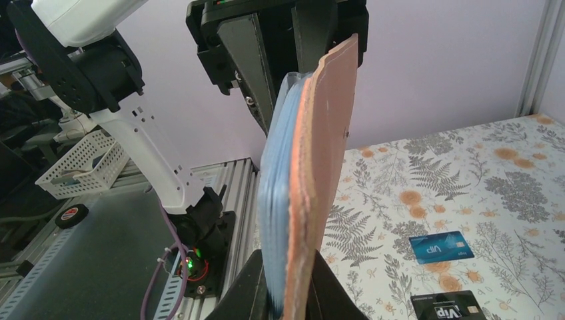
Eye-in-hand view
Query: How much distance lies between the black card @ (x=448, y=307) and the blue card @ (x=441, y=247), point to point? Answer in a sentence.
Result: The segment joining the black card @ (x=448, y=307) and the blue card @ (x=441, y=247) has a length of 4.0 in.
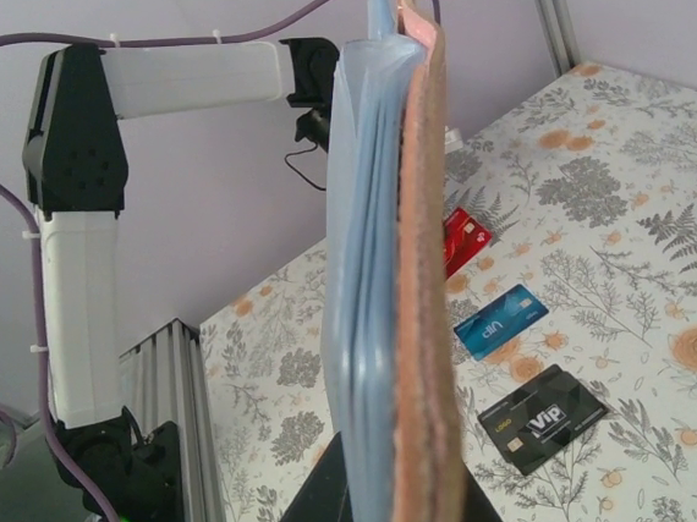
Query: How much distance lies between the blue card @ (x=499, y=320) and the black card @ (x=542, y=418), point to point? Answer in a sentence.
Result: The segment joining the blue card @ (x=499, y=320) and the black card @ (x=542, y=418) has a length of 4.6 in.
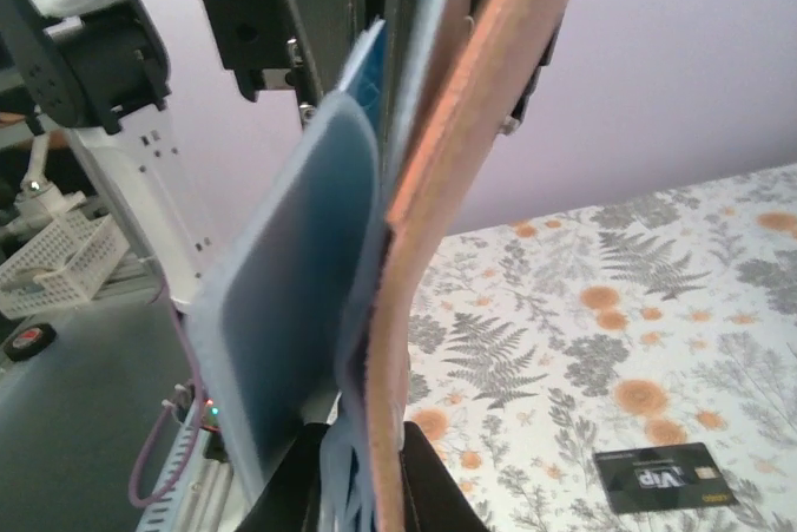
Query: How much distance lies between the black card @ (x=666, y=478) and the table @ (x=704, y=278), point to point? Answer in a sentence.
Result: The segment joining the black card @ (x=666, y=478) and the table @ (x=704, y=278) has a length of 10.2 in.
